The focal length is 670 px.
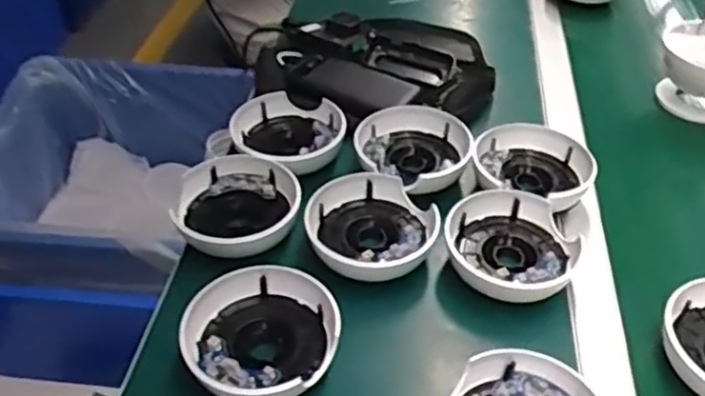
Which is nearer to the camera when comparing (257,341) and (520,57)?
(257,341)

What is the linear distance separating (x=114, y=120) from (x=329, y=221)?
64.6 cm

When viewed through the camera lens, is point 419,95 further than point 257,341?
Yes

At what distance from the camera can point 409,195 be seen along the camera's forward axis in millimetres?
652

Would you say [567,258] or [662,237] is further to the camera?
[662,237]

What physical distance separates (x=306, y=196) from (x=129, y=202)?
69.6cm

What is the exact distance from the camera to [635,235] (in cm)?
82.7

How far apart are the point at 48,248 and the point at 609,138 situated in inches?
28.51

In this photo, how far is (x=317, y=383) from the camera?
49.8 cm

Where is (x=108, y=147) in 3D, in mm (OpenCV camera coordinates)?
(-420, -88, 1158)

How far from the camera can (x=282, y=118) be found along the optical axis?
29.04 inches

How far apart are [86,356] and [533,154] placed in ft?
1.900

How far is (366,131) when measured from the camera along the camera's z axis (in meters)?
0.699

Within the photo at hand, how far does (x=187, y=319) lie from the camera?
1.644ft

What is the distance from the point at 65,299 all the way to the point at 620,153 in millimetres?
693

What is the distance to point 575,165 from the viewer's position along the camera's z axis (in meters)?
0.693

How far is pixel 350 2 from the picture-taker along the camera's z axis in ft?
3.287

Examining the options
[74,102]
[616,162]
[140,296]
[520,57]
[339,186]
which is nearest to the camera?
[339,186]

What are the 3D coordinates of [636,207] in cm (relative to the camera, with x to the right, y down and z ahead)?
(34.9, 1.1, 82.5)

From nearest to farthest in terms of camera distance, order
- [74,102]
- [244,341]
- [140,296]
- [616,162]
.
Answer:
[244,341], [140,296], [616,162], [74,102]

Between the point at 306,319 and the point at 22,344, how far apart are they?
45.8 cm

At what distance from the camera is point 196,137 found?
3.791 feet

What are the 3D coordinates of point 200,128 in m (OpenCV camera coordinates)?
(-0.257, -0.117, 1.139)
